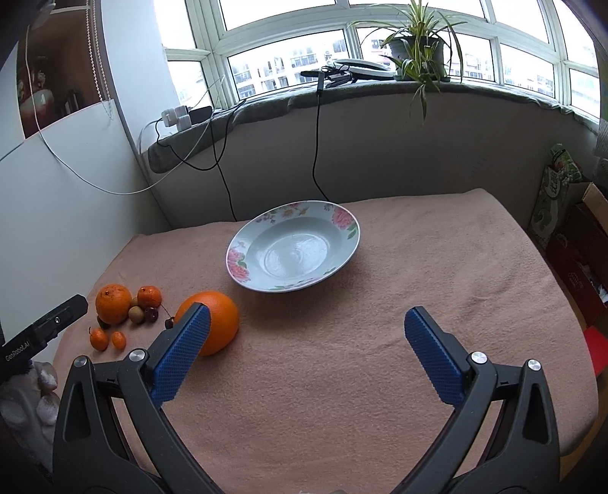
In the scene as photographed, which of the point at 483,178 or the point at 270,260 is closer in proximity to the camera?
the point at 270,260

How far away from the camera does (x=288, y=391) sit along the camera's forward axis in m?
0.176

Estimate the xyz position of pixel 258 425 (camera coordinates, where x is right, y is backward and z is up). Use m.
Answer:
(-0.040, -0.151, -0.158)

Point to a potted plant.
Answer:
(418, 49)

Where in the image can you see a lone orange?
(215, 323)

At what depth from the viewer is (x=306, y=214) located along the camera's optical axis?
1.182 ft

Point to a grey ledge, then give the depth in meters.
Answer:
(342,92), 0.398 meters

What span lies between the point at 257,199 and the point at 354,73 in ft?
1.542

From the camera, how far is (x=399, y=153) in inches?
18.09

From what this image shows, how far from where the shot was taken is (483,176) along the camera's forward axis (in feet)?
1.501

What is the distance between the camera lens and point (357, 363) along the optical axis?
184mm

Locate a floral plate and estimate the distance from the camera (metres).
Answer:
[293, 251], 0.327 metres

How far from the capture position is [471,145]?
0.419 meters

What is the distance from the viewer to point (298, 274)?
29.0 centimetres

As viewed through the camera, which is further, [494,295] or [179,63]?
[179,63]

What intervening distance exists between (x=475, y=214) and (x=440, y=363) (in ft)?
1.077

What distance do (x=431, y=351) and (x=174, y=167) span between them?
645 mm

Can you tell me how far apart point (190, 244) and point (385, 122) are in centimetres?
46.2

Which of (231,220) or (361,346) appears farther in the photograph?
(231,220)

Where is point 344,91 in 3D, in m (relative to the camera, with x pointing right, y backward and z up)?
(0.077, -0.397, 0.299)

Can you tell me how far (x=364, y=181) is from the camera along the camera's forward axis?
19.94 inches
